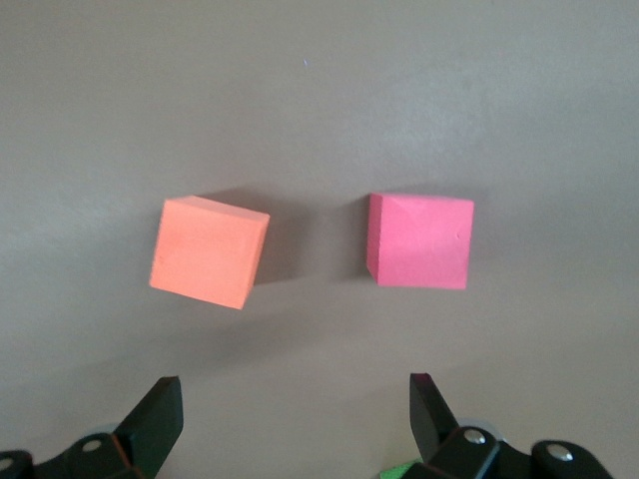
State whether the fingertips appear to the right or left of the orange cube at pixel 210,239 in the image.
Right.
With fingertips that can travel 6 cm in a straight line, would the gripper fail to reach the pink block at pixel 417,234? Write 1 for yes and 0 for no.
1
